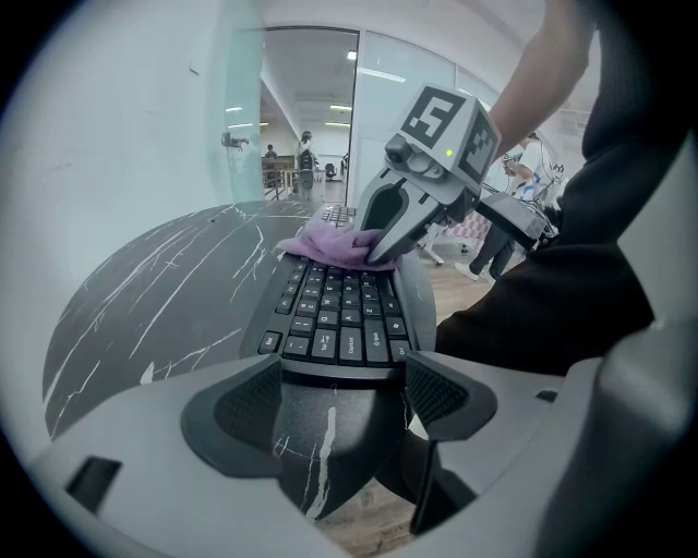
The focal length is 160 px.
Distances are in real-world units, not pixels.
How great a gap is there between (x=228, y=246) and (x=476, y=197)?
0.37 meters

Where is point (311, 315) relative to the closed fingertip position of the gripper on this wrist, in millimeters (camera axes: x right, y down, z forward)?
(-38, -22, 21)

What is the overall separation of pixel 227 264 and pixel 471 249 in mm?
2685

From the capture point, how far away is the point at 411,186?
15.3 centimetres

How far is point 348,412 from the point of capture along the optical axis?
0.304 ft

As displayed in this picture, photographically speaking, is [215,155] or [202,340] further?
[215,155]

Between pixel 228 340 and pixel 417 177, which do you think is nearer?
pixel 228 340

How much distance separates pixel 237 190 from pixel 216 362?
1050 millimetres

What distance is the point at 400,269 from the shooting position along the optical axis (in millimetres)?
223

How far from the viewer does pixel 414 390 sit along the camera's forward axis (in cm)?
7.3

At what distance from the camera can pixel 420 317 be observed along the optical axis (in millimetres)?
155

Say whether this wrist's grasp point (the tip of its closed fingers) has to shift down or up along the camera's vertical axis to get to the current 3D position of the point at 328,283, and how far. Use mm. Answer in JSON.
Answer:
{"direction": "up", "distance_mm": 47}

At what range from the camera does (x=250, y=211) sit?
0.44m

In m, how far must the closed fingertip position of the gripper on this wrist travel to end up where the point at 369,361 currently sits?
0.009

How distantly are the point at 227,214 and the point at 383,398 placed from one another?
588 mm

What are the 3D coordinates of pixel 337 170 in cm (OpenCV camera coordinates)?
(-24.6, -242.1, 333.6)

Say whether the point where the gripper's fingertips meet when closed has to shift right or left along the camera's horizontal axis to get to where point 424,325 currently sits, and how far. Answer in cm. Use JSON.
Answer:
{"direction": "right", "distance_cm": 6.6}

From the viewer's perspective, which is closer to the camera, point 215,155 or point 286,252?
point 286,252

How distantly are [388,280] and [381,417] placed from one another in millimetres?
134

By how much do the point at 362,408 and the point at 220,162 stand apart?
1.13 m

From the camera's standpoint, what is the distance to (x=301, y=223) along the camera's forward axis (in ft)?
1.21

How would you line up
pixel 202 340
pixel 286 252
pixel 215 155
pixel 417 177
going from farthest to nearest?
1. pixel 215 155
2. pixel 286 252
3. pixel 417 177
4. pixel 202 340

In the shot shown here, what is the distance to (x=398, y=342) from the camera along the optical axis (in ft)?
0.40

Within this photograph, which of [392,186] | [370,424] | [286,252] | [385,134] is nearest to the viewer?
[370,424]

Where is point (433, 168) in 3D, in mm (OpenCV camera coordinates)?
(78, -100, 125)

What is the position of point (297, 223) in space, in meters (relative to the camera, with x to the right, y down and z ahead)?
(-0.121, -0.126, 0.368)

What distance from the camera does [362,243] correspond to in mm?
176
